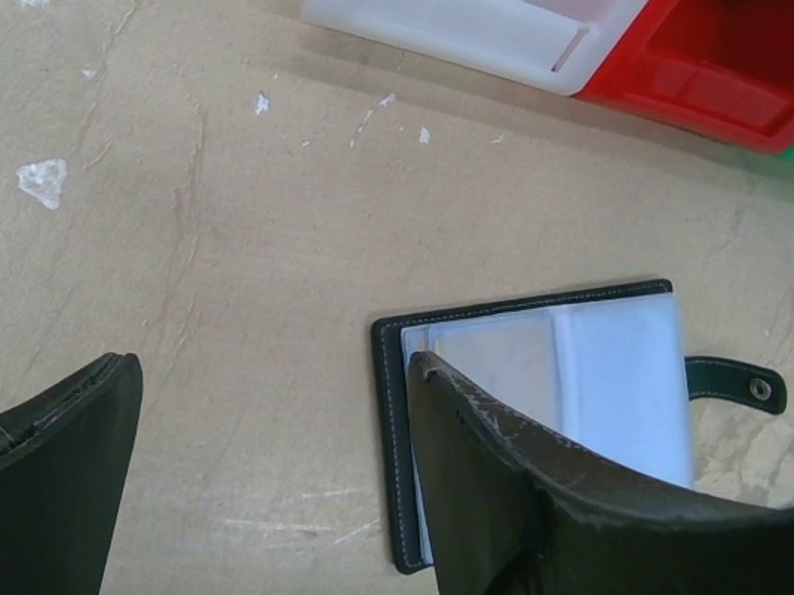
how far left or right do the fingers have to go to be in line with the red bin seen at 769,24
Right: 23.2 cm.
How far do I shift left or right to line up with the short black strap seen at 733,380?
Right: 21.4 cm.
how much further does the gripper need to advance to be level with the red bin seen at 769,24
Approximately 20.6 cm.
